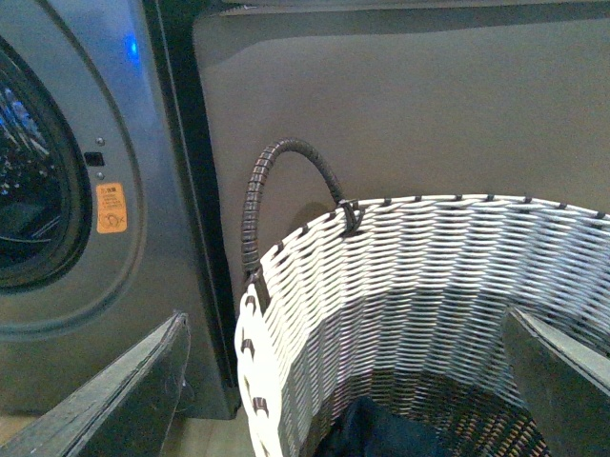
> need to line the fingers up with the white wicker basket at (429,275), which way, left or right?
right
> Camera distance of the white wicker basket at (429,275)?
15.5 inches
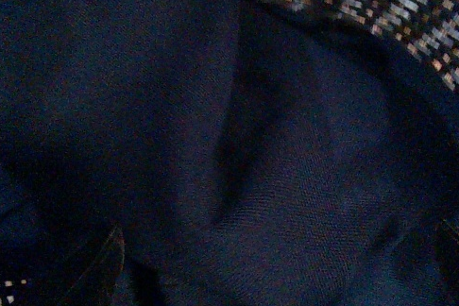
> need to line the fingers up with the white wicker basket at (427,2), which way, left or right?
right
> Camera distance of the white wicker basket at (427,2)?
8.2 inches
